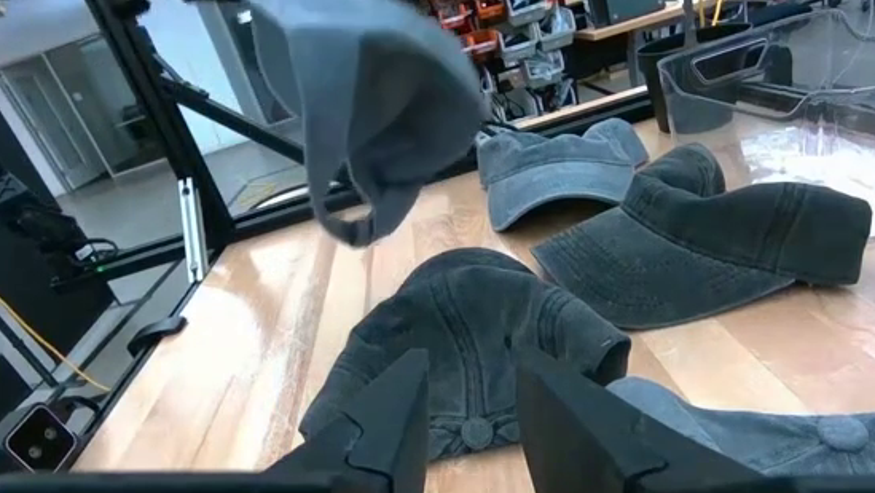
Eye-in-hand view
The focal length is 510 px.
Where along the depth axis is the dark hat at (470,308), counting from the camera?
0.328 m, roughly.

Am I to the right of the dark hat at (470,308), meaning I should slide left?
no

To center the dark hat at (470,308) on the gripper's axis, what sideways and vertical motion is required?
It's 0.023 m right and 0.075 m down.

